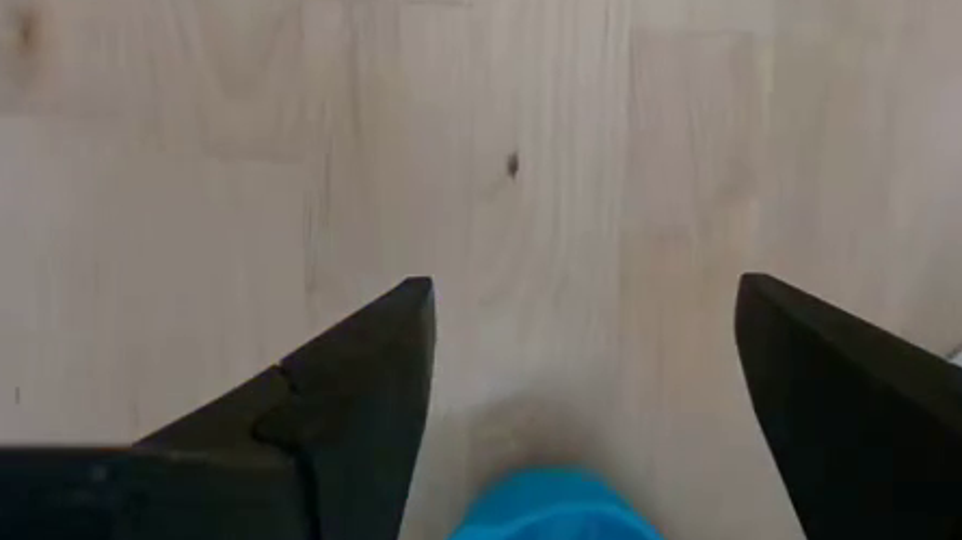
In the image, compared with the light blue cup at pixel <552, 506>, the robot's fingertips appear higher.
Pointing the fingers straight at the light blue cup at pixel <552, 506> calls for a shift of 0 in to the left and 3 in down.
